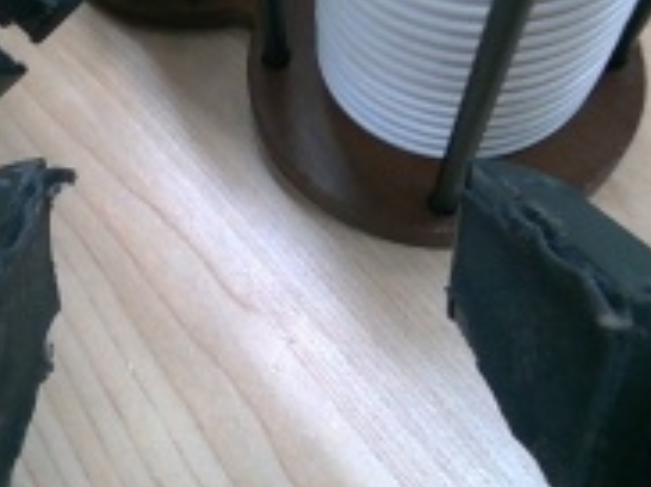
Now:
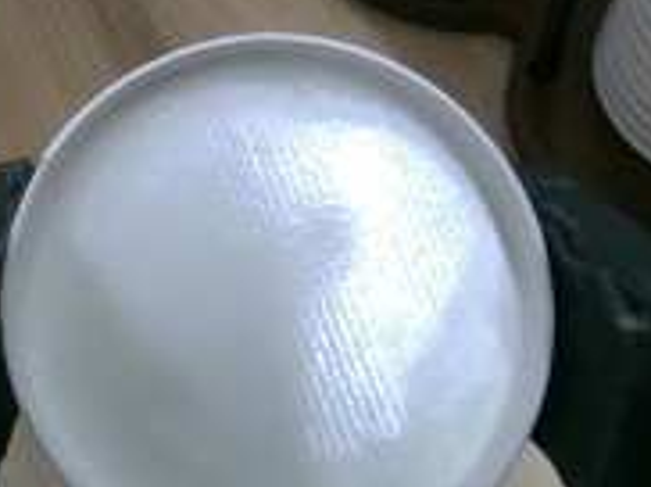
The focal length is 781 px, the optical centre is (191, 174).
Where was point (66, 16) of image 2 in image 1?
out of view
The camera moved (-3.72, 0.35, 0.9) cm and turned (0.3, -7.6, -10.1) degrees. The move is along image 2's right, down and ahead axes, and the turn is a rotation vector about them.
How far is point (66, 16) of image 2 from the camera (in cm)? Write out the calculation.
In image 1: out of view, so can't triangulate
Depth by eye ≈ 27.7 cm
